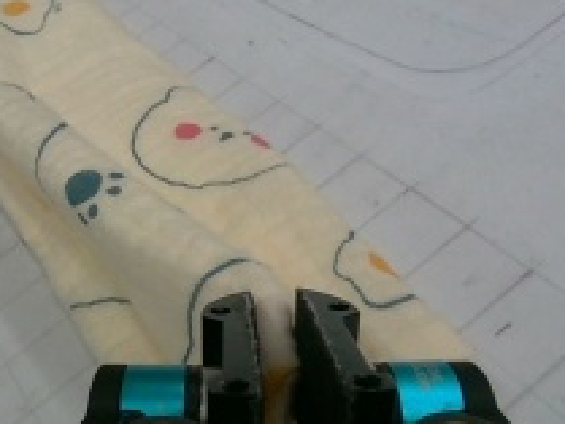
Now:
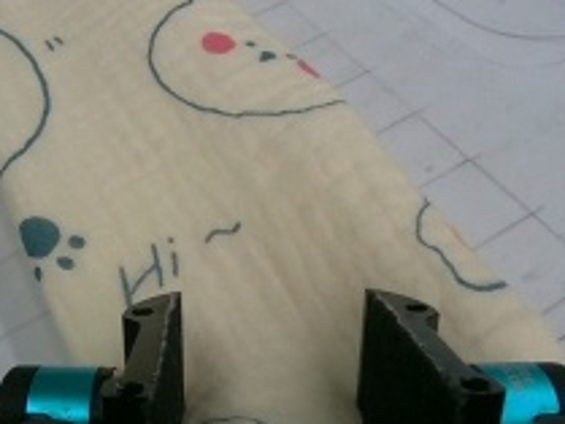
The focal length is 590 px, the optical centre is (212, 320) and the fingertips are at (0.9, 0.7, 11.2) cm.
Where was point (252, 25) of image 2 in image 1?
[216, 112]
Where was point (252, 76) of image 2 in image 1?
[214, 154]
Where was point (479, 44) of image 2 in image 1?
[411, 84]
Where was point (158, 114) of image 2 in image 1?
[145, 198]
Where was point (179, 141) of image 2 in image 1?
[156, 212]
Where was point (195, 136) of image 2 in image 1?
[168, 206]
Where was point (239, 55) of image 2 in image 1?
[204, 138]
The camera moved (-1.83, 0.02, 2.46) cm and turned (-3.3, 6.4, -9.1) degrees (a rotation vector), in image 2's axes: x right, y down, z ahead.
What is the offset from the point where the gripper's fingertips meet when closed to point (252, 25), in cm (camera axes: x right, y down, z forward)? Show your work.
Same point in image 1: (216, 112)
Lens distortion: small
Corrected for the turn = (216, 112) rotated by (3.3, -6.4, 9.1) degrees = (186, 71)
Disparity in x = 186 - 252 = -66 px
Pixels from centre = 186 - 212 = -26 px
Depth = (focal length * move right - pixels from centre * move ahead) / disparity = (590 * (-1.83) - (-26) * 2.46) / (-66) = (-1079.7 - (-63.96)) / (-66) = -1015.74 / (-66) = 15.4 cm
Right of the camera = (x - centre x) * depth / focal length = (252 - 212) * 15.4 / 590 = 1.0 cm
Down from the camera = (y - centre y) * depth / focal length = (25 - 320) * 15.4 / 590 = -7.7 cm
Offset = (right, down, depth) - fingertips = (1.0, -7.7, 15.4) - (0.9, 0.7, 11.2) = (0.1, -8.4, 4.2) cm
If I closed now, would that point be between the fingertips? no
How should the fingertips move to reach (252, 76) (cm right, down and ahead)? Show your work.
Same point in image 1: (214, 154)
Lens distortion: small
Corrected for the turn = (214, 154) rotated by (3.3, -6.4, 9.1) degrees = (177, 113)
Disparity in x = 177 - 252 = -75 px
Pixels from centre = 177 - 212 = -35 px
Depth = (focal length * move right - pixels from centre * move ahead) / disparity = (590 * (-1.83) - (-35) * 2.46) / (-75) = (-1079.7 - (-86.1)) / (-75) = -993.6 / (-75) = 13.2 cm
Right of the camera = (x - centre x) * depth / focal length = (252 - 212) * 13.2 / 590 = 0.9 cm
Down from the camera = (y - centre y) * depth / focal length = (76 - 320) * 13.2 / 590 = -5.5 cm
Offset = (right, down, depth) - fingertips = (0.9, -5.5, 13.2) - (0.9, 0.7, 11.2) = (0.0, -6.2, 2.0) cm
If I closed now, would that point be between the fingertips? no
